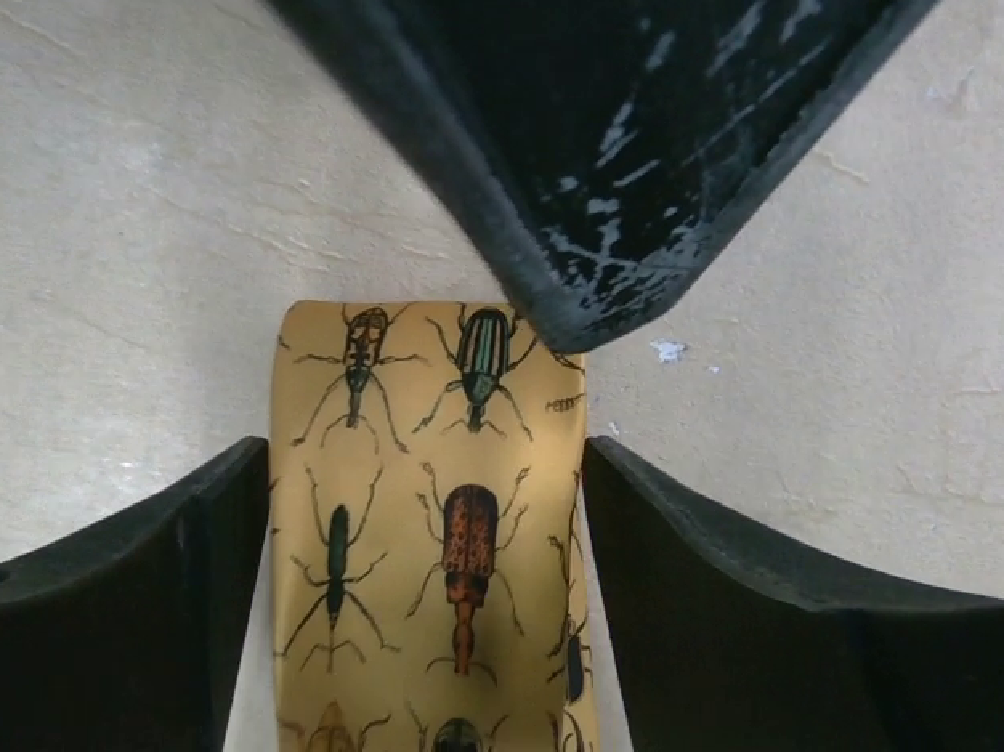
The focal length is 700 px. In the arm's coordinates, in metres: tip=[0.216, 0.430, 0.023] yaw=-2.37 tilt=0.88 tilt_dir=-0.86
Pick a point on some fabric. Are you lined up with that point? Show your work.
Fabric: pixel (427, 416)
Spot straight below the gripper: (425, 449)
Gap right in the picture ≈ -0.003 m
Gap up in the picture ≈ 0.010 m
Picture right, in the arm's axes = (cos(yaw), sin(yaw)) = (cos(-2.37), sin(-2.37)) = (-0.717, -0.697)
Picture up, in the arm's axes = (-sin(yaw), cos(yaw)) = (0.697, -0.717)
Move = gap right × picture right + gap up × picture up = -0.003 × (-0.717, -0.697) + 0.010 × (0.697, -0.717) = (0.009, -0.005) m
New position = tip + move = (0.216, 0.430) + (0.009, -0.005) = (0.225, 0.425) m
Distance to move = √(0.009² + (-0.005)²) = 0.010 m
Lined up (within 0.02 m)? 0.010 < 0.02, so yes
